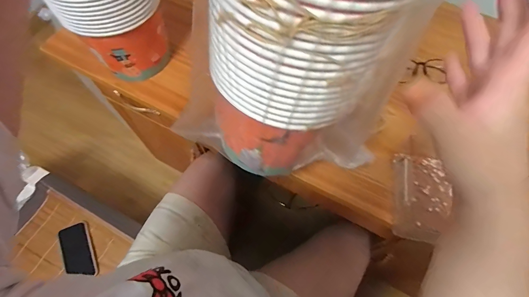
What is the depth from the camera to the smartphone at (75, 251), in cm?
76.7
